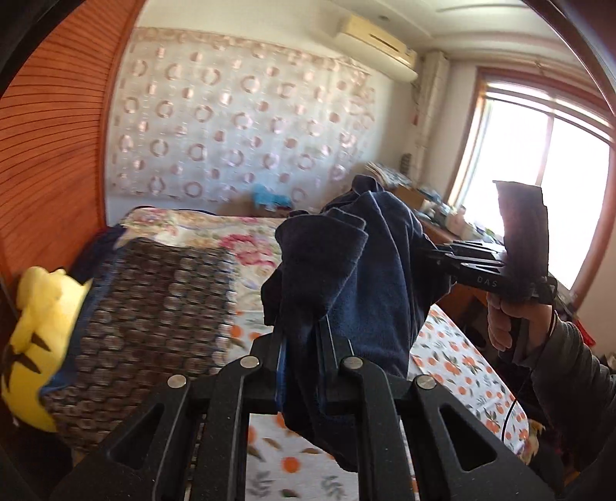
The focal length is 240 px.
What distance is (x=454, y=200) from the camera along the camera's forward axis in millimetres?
1782

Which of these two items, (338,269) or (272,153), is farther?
(272,153)

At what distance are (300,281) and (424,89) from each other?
2483 mm

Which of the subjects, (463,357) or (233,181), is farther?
(233,181)

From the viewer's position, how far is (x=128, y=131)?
1.302 m

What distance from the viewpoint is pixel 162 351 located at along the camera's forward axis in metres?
0.192

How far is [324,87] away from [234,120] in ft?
2.651

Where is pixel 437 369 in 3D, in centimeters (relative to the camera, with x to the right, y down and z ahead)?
(26.0, 20.9, 36.9)

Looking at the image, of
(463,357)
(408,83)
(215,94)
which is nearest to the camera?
(463,357)

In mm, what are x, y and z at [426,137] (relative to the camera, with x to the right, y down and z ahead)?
(1166, -1135, 1805)

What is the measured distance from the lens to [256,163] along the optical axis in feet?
6.135

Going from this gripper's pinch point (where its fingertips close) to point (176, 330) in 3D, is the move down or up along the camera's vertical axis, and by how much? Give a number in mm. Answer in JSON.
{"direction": "down", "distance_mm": 39}

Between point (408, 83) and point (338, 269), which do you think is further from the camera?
point (408, 83)

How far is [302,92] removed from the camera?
1620 millimetres

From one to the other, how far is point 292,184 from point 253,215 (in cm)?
44.9

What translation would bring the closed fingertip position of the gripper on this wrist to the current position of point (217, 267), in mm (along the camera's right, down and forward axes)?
(-109, -24, 169)

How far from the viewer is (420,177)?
6.562 feet

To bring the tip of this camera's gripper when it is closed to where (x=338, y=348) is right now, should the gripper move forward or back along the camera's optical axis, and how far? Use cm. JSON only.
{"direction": "back", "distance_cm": 4.3}

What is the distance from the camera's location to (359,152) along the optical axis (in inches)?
81.75

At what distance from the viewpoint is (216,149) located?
168.5cm

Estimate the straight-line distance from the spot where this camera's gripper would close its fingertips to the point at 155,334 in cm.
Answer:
17.0

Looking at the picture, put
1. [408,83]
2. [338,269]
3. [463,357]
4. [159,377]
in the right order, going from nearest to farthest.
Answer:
1. [338,269]
2. [159,377]
3. [463,357]
4. [408,83]

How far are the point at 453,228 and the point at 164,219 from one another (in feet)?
6.549

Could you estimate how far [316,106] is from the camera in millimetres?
1722

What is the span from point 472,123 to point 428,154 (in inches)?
22.80

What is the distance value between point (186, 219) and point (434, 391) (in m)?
1.335

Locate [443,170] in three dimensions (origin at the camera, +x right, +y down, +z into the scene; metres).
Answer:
(1.285, -0.808, 1.785)
